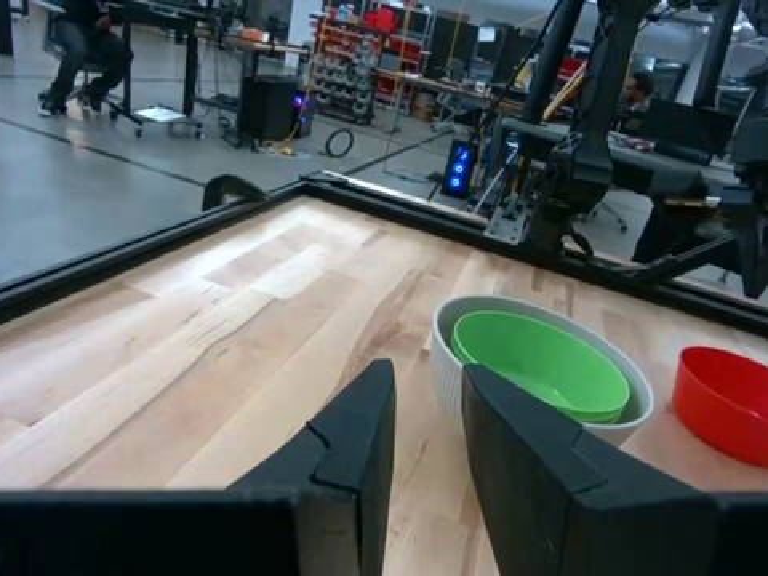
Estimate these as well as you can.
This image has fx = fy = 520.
sideways alignment to the green bowl at pixel (x=549, y=362) (inches) ... right 5
required lateral move for the red bowl at pixel (x=746, y=413) ... right
remaining stroke from the jaw tips to the green bowl at pixel (x=549, y=362) (inches) ... 11
